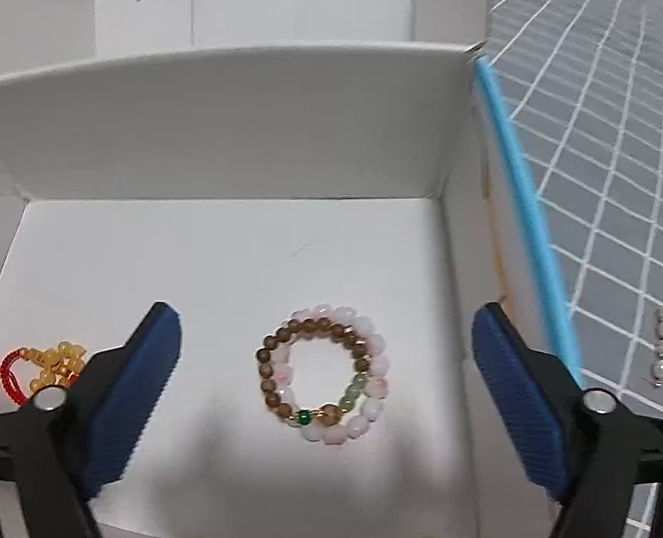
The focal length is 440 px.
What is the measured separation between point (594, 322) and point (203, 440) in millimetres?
243

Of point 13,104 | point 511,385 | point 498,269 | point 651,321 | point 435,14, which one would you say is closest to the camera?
point 511,385

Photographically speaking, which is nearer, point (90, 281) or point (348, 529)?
point (348, 529)

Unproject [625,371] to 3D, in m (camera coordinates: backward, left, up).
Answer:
(-0.225, -0.181, -0.072)

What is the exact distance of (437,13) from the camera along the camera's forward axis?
28.4 cm

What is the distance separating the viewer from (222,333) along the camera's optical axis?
0.251m

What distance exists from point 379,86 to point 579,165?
0.696ft

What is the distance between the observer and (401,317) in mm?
253

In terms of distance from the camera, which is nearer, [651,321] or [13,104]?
[13,104]

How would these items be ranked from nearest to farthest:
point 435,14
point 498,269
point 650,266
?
point 498,269, point 650,266, point 435,14

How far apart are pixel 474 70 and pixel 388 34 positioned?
0.236 meters

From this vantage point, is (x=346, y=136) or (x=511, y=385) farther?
(x=346, y=136)

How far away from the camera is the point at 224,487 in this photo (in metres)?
0.209

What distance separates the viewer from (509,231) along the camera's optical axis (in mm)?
163

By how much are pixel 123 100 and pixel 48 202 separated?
14.4 centimetres

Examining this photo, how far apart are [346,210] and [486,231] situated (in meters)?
0.116

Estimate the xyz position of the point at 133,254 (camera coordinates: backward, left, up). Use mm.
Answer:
(-276, 133, 6)

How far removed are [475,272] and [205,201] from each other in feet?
0.612

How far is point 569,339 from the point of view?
0.408 feet

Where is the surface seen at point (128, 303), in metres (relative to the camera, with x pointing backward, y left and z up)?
(-0.259, 0.128, -0.026)

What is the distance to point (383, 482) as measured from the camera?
0.686ft

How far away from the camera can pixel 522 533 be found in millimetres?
142

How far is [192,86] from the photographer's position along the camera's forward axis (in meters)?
0.210
